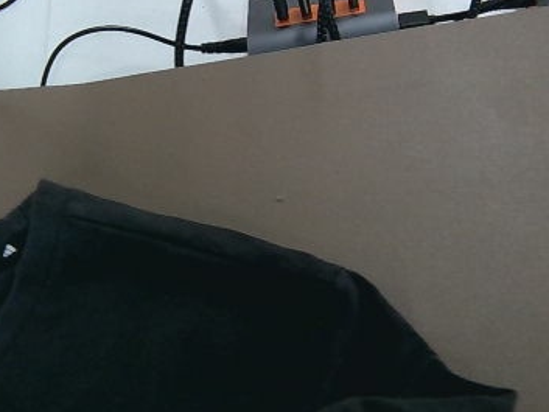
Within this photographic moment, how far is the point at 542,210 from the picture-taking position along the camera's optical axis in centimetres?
30.0

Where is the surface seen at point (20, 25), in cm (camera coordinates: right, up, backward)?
(-19.1, 13.6, -52.7)

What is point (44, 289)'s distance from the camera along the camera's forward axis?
31.8cm

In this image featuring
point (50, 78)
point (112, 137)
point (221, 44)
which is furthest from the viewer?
point (50, 78)

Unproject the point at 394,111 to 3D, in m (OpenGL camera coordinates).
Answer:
(0.055, 0.044, -0.329)

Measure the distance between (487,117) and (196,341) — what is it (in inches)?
6.27

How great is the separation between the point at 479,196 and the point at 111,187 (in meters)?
0.17

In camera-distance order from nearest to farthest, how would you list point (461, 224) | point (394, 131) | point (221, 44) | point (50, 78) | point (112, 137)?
point (461, 224) → point (394, 131) → point (112, 137) → point (221, 44) → point (50, 78)

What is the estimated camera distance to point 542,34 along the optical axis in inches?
13.01

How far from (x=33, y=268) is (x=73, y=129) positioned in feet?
0.24

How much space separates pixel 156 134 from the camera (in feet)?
1.14

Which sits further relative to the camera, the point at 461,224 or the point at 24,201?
the point at 24,201

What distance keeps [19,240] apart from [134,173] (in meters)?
0.06

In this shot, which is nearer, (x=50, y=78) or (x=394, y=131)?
(x=394, y=131)

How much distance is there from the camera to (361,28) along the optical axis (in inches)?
17.01

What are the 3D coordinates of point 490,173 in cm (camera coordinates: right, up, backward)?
(9.2, 1.4, -31.0)

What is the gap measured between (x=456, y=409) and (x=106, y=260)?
155 millimetres

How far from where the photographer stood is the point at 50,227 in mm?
321

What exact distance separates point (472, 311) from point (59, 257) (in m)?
0.18

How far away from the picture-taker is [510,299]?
0.951ft

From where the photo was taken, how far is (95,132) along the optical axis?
1.154ft

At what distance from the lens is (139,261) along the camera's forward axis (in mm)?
314

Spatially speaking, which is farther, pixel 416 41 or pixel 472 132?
pixel 416 41
